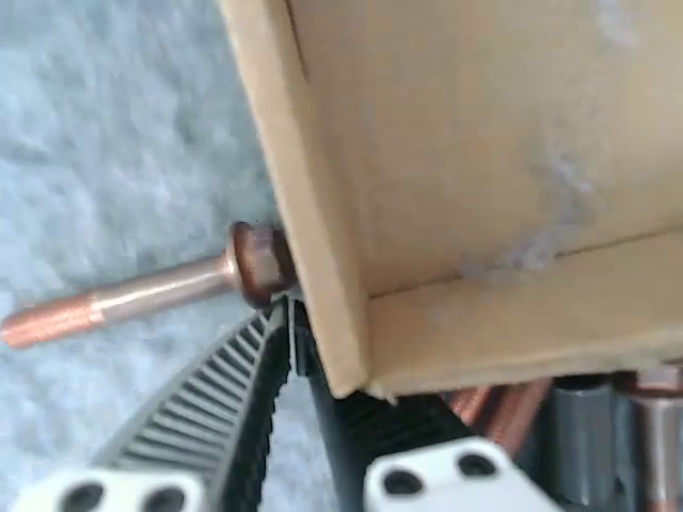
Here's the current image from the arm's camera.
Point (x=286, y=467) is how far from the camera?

Roughly 0.139 m

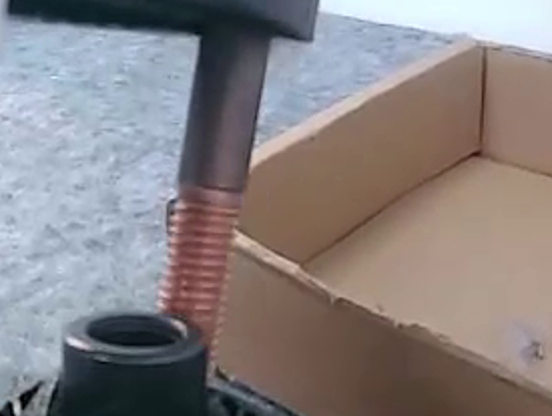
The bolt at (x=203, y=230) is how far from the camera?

Roughly 0.113 m

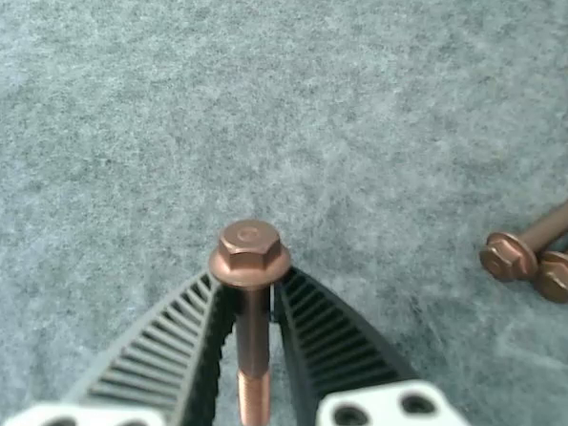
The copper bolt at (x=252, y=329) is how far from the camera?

Roughly 0.116 m

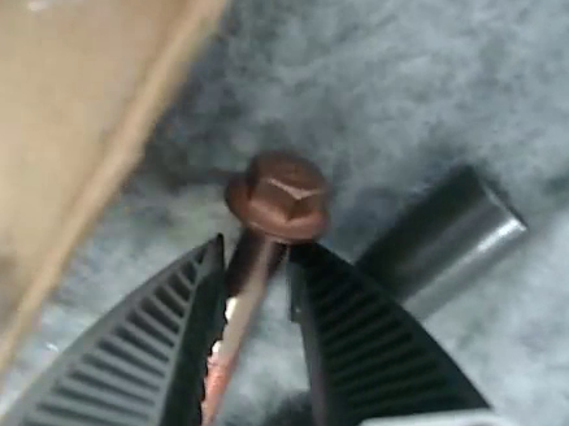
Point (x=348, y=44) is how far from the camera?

Roughly 0.117 m

